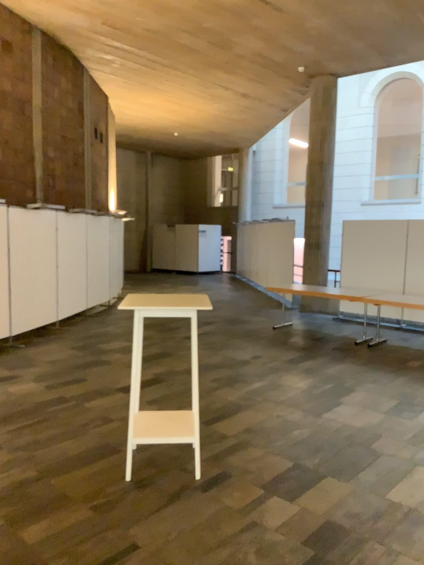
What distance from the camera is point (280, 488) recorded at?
3.06 m

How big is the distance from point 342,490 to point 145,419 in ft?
4.59

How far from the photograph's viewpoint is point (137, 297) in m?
3.17

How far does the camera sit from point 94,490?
2.99m

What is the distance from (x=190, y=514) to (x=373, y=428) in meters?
1.95

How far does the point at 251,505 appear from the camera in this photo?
2863 millimetres

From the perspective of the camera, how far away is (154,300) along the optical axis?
3.19 meters

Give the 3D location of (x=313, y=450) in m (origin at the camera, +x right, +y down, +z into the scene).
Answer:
(0.78, 1.32, 3.59)

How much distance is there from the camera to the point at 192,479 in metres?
3.14

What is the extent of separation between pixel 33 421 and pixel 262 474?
2012 millimetres

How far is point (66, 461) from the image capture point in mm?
3352

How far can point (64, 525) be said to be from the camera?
104 inches

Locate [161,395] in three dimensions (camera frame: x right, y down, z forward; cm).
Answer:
(-48, 114, 453)

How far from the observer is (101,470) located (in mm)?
3234

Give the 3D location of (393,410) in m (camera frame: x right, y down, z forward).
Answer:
(1.69, 1.25, 4.39)
